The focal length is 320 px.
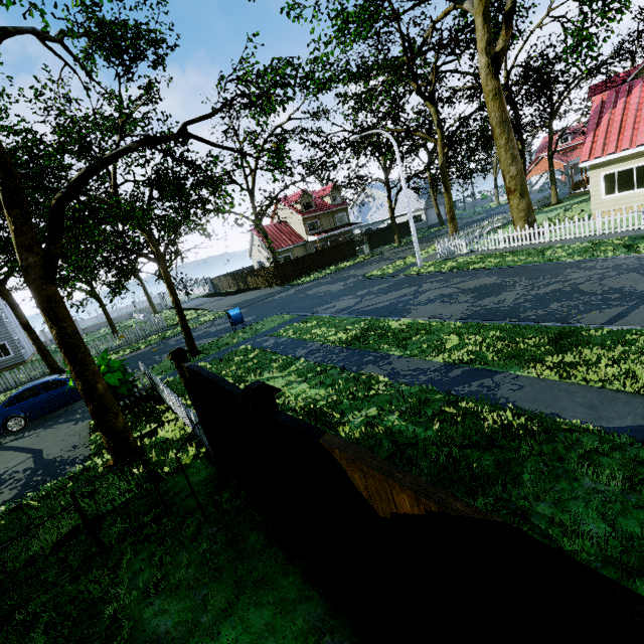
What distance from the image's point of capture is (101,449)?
848cm

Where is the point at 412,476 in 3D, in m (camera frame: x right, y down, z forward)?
(0.46, 0.79, 1.65)

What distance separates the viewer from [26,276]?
232 inches

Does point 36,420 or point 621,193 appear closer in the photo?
point 36,420

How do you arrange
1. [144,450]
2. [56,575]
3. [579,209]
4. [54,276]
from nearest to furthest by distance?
[56,575] → [54,276] → [144,450] → [579,209]

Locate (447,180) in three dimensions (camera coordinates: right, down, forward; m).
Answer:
(10.57, -11.92, 27.16)

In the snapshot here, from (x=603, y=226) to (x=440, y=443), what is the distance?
18.3 meters

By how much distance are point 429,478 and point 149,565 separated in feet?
13.5

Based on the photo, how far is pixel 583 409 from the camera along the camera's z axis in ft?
17.0

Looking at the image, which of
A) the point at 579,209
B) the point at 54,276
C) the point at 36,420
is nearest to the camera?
the point at 54,276

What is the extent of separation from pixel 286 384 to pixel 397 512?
7.57 m

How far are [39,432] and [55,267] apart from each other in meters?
8.69

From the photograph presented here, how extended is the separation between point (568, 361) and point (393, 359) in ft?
12.5

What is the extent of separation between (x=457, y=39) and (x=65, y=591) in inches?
1342

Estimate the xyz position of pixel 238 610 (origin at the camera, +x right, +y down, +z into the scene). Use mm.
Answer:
(-920, 3197, 3570)

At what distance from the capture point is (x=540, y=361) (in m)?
6.84

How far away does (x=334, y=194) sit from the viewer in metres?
43.4

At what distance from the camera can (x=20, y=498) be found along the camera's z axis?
23.0 feet

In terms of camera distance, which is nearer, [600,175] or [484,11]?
[484,11]

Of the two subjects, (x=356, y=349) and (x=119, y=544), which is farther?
(x=356, y=349)

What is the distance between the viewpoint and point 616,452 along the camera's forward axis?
4.27 metres

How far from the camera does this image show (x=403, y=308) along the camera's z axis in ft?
44.8

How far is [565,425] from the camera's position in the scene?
4949mm
